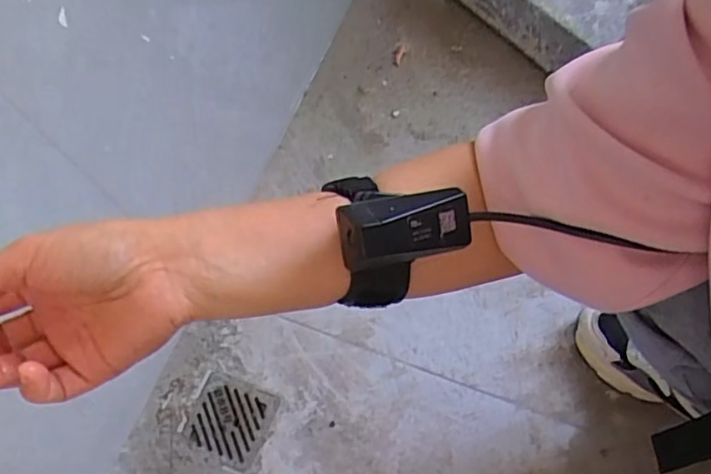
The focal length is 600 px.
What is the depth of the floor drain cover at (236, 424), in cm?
71.7
